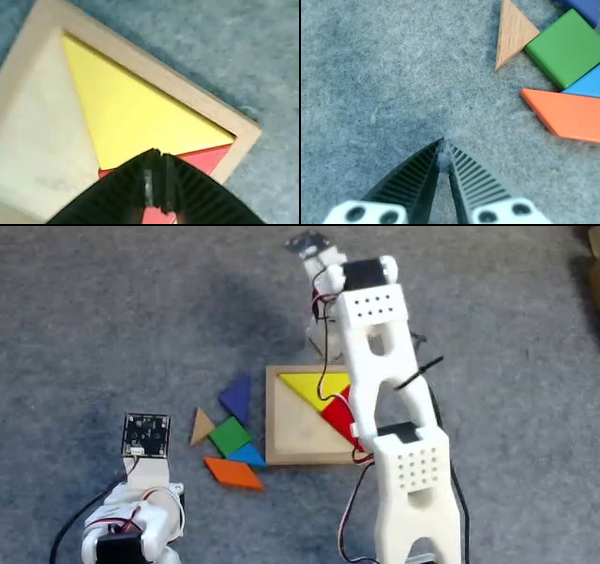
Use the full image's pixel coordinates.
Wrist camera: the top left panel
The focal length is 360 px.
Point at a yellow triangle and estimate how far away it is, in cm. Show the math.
Position in the image: (136, 107)
Opposite edges: (100, 168), (151, 85)
Size in pixels = sqrt((151 - 100)**2 + (168 - 85)**2) = 97 px
Actual size ~ 5.0 cm
Depth = focal length * actual size / size in pixels = 360 * 5.0 / 97 = 18.6 cm
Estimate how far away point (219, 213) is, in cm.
9.6
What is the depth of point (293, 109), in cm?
18.5
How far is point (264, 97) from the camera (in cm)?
18.3
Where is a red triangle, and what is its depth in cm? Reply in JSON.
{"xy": [205, 159], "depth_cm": 18.2}
